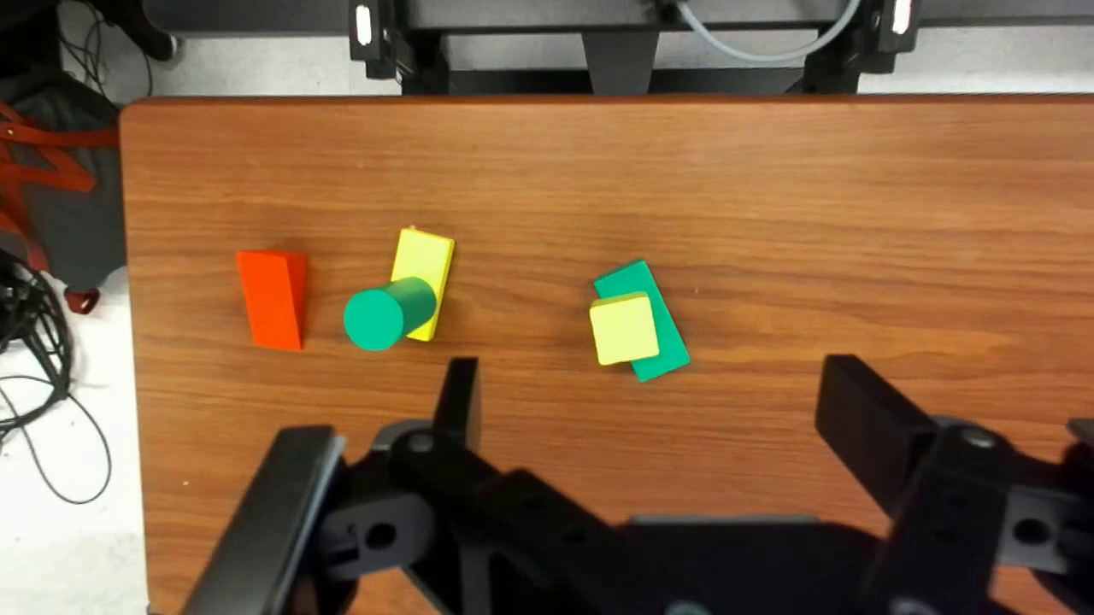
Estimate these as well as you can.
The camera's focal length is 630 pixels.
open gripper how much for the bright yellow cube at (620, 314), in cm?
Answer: Roughly 3.0 centimetres.
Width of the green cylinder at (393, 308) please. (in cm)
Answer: Roughly 2.7 centimetres.
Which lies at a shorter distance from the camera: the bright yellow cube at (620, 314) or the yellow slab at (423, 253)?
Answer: The bright yellow cube.
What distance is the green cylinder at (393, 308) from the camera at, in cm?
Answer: Roughly 30.7 centimetres.
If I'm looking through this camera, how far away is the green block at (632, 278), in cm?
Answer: Roughly 33.0 centimetres.
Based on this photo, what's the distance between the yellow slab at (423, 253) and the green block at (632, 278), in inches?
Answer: Roughly 4.8 inches.
